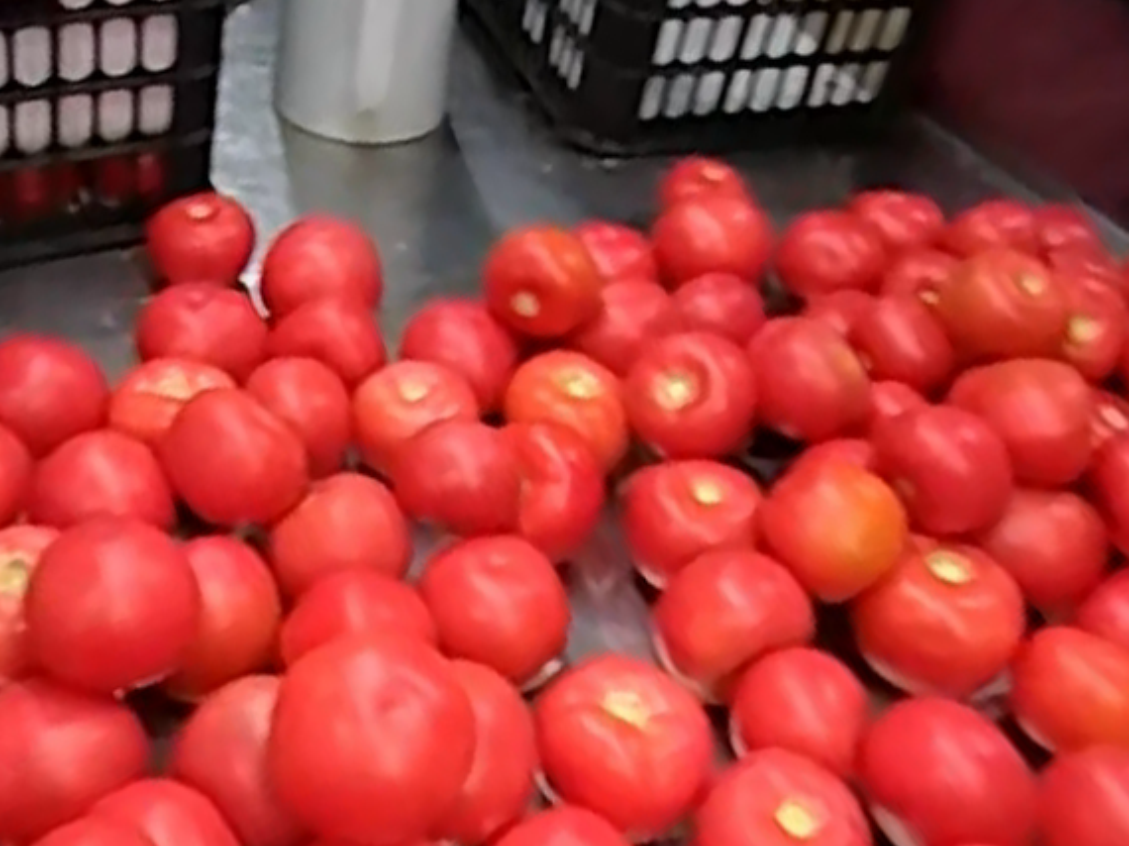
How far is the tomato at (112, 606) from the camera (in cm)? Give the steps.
Edge pixels: (112, 516), (111, 696)
Actual size ≈ 7.7 cm
Apparent size = sqrt((112 - 111)^2 + (696 - 516)^2) = 180 px
Focal length ≈ 1440 px
Distance = focal length * actual size / apparent size = 1440 * 7.7 / 180 = 61.6 cm
